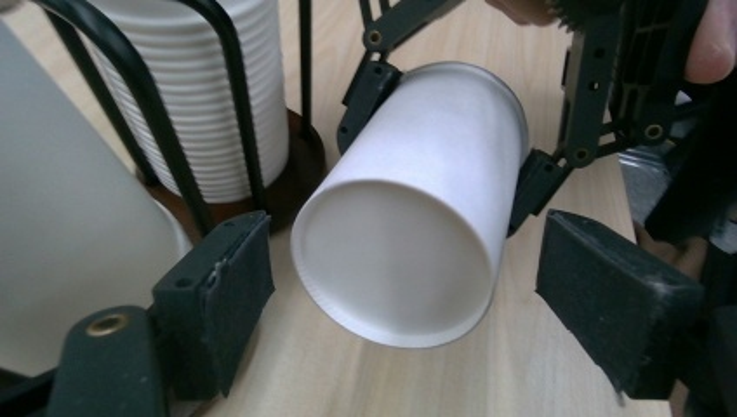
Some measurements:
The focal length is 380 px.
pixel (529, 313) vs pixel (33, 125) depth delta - 0.12 metres
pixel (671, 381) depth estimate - 0.06 metres
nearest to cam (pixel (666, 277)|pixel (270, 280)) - Pixel (666, 277)
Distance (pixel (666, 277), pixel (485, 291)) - 0.04 metres
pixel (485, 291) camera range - 0.09 metres
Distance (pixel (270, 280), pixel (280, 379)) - 0.09 metres
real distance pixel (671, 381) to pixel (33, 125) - 0.13 metres
